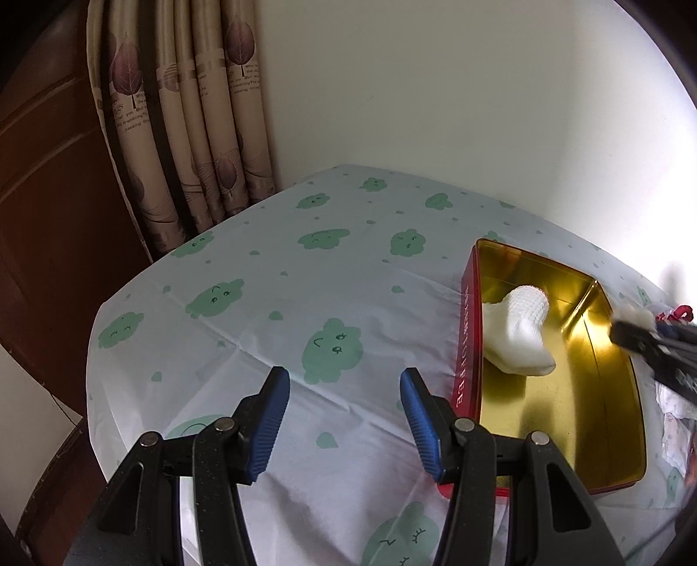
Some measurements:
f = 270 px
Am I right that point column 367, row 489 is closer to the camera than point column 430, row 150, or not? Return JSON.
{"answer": true}

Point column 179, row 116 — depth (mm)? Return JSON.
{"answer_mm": 413}

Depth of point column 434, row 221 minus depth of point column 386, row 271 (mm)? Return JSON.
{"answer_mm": 87}

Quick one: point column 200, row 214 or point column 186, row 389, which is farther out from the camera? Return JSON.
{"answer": "point column 200, row 214"}

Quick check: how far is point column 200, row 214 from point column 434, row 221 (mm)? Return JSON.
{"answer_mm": 563}

